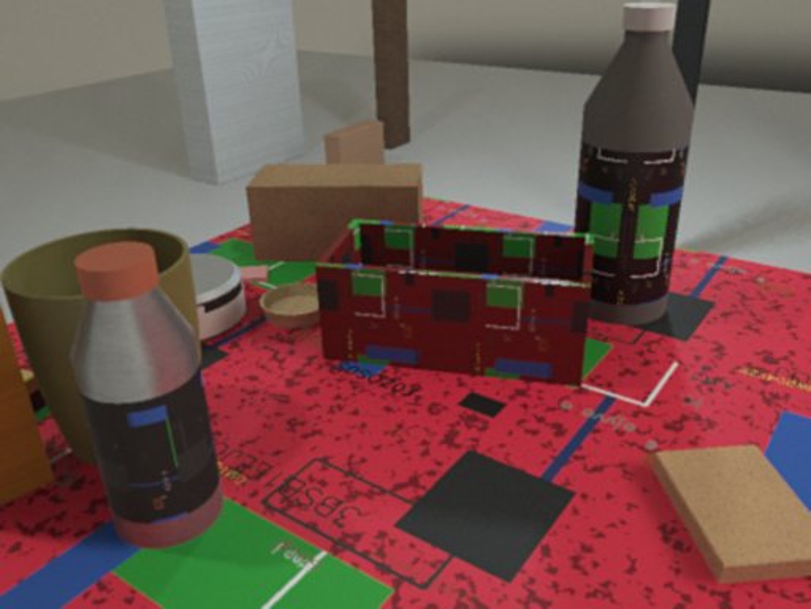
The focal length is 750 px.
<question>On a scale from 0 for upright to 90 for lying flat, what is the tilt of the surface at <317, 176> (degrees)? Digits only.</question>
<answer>90</answer>
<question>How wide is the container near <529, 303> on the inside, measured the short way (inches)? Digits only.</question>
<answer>2.7</answer>
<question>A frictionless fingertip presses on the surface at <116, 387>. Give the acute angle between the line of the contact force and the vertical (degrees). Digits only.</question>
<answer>90</answer>
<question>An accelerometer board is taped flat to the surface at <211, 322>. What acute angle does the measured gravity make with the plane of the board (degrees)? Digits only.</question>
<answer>0</answer>
